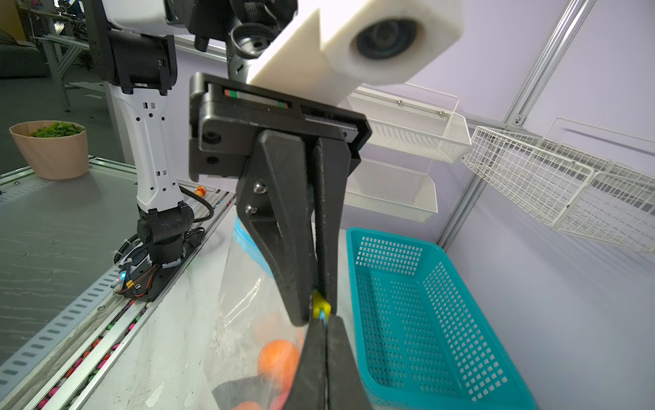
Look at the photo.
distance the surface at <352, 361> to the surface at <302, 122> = 9.7 centimeters
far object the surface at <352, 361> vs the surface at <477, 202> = The surface at <477, 202>
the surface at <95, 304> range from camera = 40.7 centimeters
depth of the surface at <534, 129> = 56.5 centimeters
